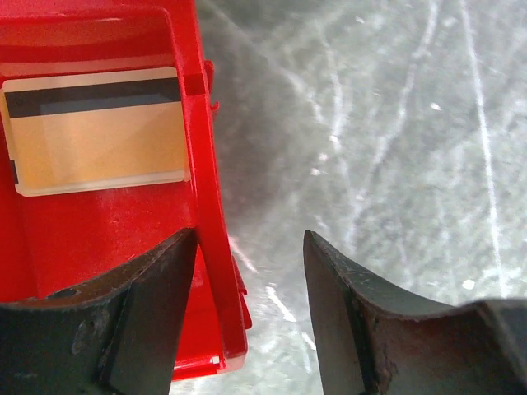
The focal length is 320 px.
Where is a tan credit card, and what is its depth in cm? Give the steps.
Location: (101, 131)
Endpoints: (88, 74), (99, 188)
Size in pixels = √((99 − 88)² + (188 − 74)²) = 115 px
Physical size ≈ 5.5 cm
Depth = focal length × physical size / size in pixels = 320 × 5.5 / 115 = 15.3 cm
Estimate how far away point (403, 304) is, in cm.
6.7
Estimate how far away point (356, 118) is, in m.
0.205
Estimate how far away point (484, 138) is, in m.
0.222
